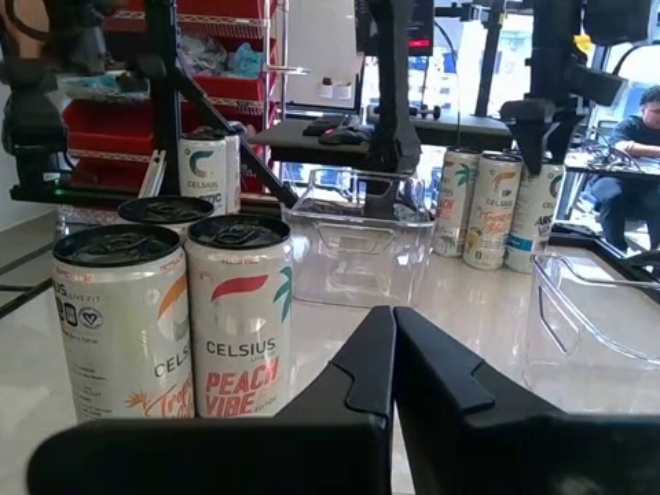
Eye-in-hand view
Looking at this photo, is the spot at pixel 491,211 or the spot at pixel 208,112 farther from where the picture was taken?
The spot at pixel 208,112.
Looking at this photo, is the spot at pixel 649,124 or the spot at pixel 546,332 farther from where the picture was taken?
The spot at pixel 649,124.
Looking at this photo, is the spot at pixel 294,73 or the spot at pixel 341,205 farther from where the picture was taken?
The spot at pixel 294,73.
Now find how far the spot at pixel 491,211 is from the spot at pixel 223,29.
Approx. 3.546 meters.
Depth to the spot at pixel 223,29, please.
Approx. 3.562 meters.
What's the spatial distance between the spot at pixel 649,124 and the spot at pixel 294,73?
Approx. 2.588 meters.
